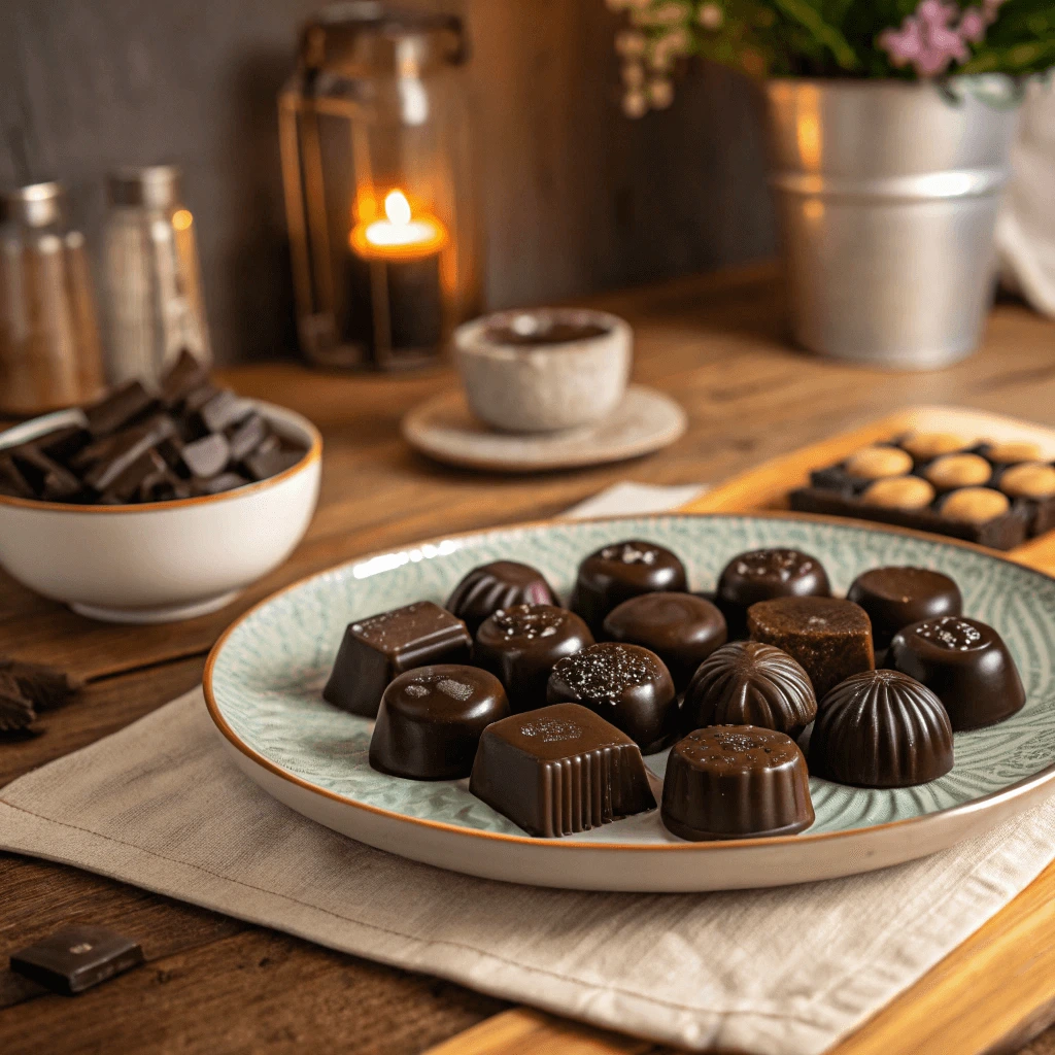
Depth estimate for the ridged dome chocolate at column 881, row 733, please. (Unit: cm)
Estimated at 49.1 cm.
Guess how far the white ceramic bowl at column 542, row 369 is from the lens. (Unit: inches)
That's 29.5 in.
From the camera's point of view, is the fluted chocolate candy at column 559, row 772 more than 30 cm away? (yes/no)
yes
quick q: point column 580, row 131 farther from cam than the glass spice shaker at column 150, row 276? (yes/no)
yes
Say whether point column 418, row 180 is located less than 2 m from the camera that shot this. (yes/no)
yes
